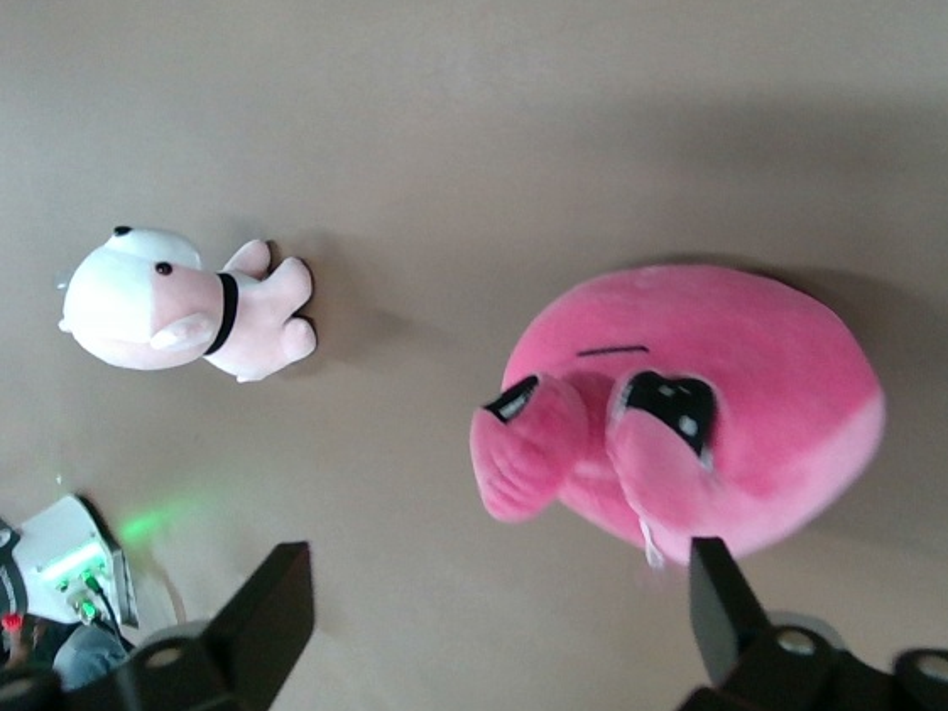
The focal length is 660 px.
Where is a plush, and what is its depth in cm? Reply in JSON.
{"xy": [681, 402], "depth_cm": 24.8}
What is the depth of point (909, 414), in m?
0.34
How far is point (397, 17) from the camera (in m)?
0.46
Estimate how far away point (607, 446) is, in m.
0.25
